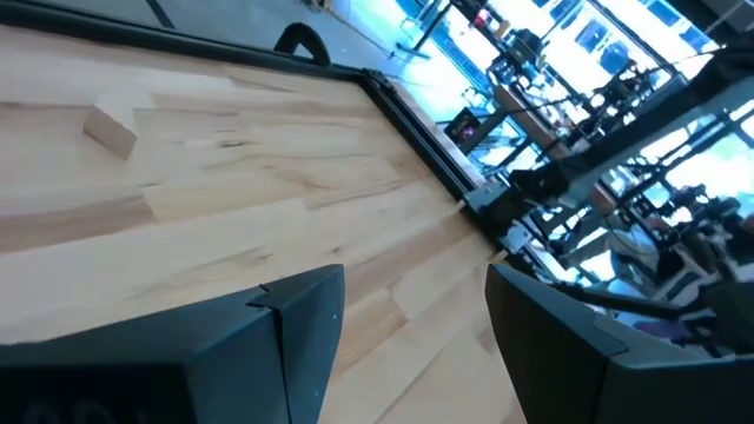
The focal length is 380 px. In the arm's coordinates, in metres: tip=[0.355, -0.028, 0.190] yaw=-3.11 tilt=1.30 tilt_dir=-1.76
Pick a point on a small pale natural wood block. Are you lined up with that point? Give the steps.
Small pale natural wood block: pixel (108, 124)
Spot straight below the gripper: below the picture
Gap right in the picture ≈ -0.146 m
Gap up in the picture ≈ 0.205 m
Picture right, in the arm's axes = (cos(yaw), sin(yaw)) = (cos(-3.11), sin(-3.11)) = (-1.000, -0.032)
Picture up, in the arm's axes = (-sin(yaw), cos(yaw)) = (0.032, -1.000)
Move = gap right · picture right + gap up · picture up = -0.146 · (-1.000, -0.032) + 0.205 · (0.032, -1.000) = (0.153, -0.200) m
Goal = tip + move = (0.355, -0.028) + (0.153, -0.200) = (0.508, -0.228) m
Length of the move = √(0.153² + (-0.200)²) = 0.252 m
Lined up (within 0.02 m)? 0.252 ≥ 0.02, so no
